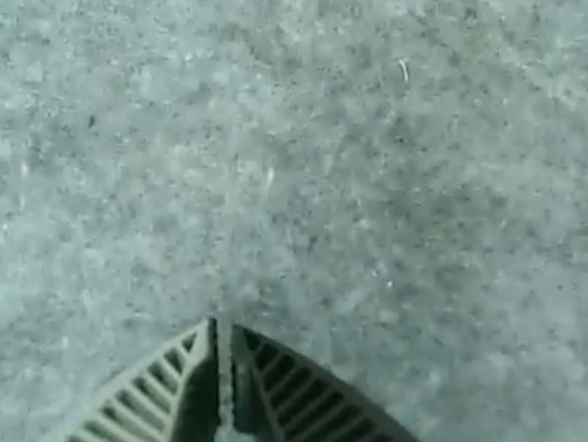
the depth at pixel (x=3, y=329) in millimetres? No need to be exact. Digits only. 138
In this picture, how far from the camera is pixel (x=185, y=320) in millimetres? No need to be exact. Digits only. 147
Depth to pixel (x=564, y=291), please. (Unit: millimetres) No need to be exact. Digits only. 167
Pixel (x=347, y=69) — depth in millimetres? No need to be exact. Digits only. 170
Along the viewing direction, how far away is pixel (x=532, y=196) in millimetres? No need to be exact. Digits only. 171
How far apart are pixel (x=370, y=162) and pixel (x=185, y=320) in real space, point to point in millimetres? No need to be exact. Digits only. 57
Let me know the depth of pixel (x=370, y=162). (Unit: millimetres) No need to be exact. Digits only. 165
